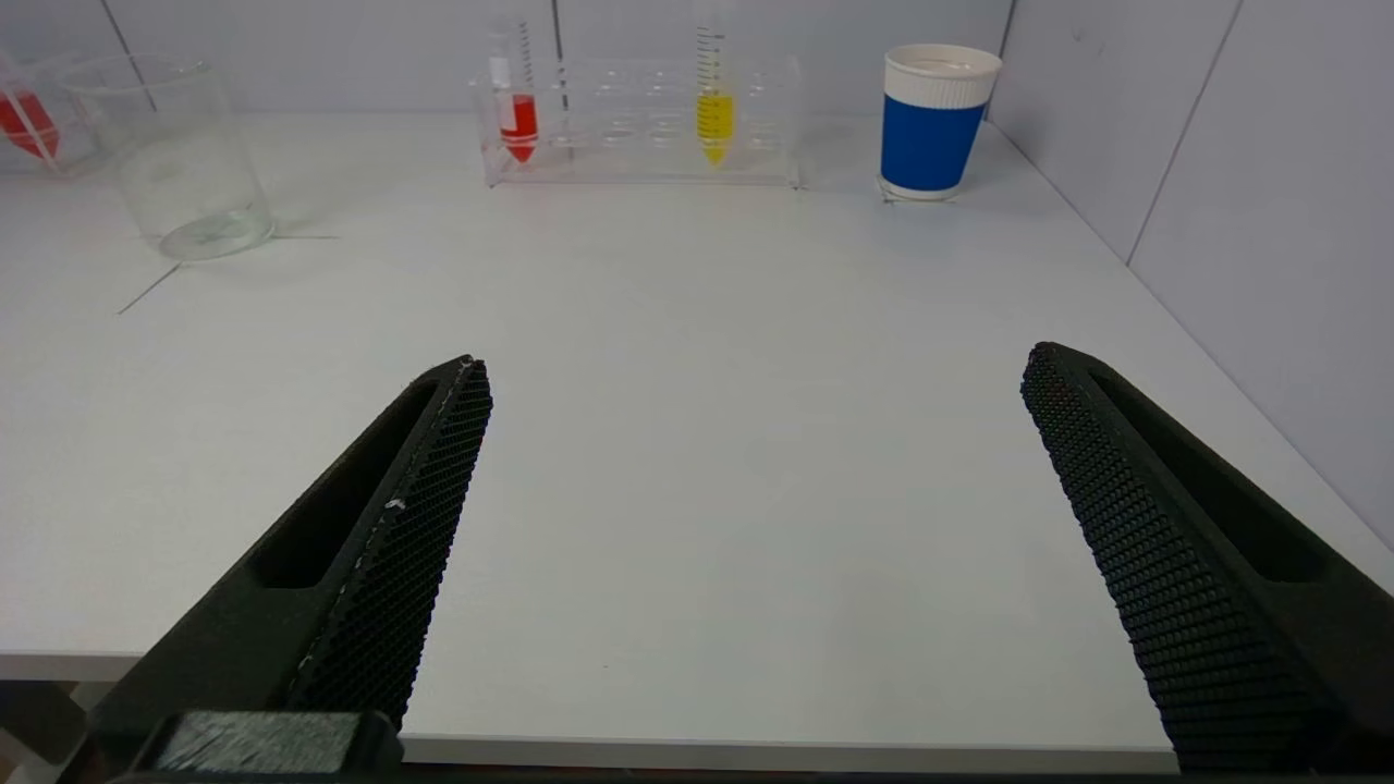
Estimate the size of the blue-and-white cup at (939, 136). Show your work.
Actual span ≈ 11.0 cm
Opposite edges: (936, 199), (944, 45)
Span in the image = sqrt((944 - 936)^2 + (199 - 45)^2) = 154 px
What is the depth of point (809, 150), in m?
0.598
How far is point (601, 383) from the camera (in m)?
0.348
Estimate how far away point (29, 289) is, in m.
0.418
